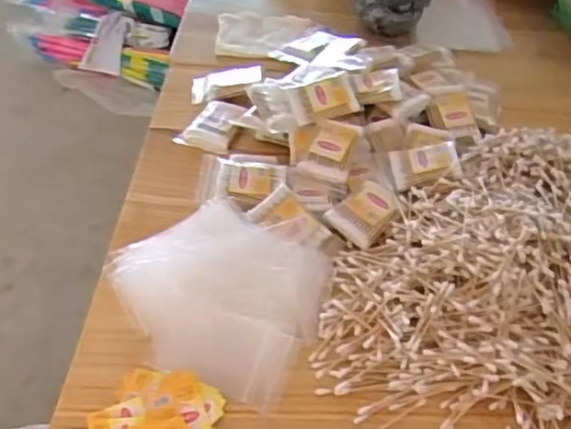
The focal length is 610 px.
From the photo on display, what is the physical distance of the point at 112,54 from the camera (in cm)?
164.2

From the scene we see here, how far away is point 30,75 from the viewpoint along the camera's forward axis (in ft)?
5.640

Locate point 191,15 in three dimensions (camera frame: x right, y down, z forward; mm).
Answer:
(-144, -307, 946)

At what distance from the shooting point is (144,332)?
526 mm

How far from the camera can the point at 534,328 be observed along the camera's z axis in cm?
52.1

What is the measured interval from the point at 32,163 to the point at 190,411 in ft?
3.389

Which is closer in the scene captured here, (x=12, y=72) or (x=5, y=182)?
(x=5, y=182)

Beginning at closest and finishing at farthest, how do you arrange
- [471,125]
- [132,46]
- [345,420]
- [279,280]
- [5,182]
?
1. [345,420]
2. [279,280]
3. [471,125]
4. [5,182]
5. [132,46]

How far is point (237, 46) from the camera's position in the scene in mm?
855

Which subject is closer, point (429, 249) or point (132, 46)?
point (429, 249)

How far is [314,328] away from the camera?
0.540 meters

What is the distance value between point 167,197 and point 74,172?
818 millimetres

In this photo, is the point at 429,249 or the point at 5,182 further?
the point at 5,182

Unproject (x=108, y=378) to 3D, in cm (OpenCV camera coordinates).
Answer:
(-14.4, 13.3, 50.2)

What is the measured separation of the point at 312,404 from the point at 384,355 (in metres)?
0.076

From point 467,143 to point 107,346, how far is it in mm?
430

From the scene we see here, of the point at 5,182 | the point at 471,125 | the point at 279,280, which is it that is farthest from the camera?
the point at 5,182

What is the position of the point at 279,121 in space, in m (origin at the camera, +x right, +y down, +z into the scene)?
(-0.007, -0.103, 0.679)

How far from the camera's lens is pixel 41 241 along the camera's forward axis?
1245 mm

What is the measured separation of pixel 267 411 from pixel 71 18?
59.99 inches

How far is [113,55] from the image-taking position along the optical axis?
164.2cm

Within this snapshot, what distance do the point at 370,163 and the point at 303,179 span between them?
3.21 inches

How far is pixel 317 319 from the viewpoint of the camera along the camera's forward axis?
543 mm
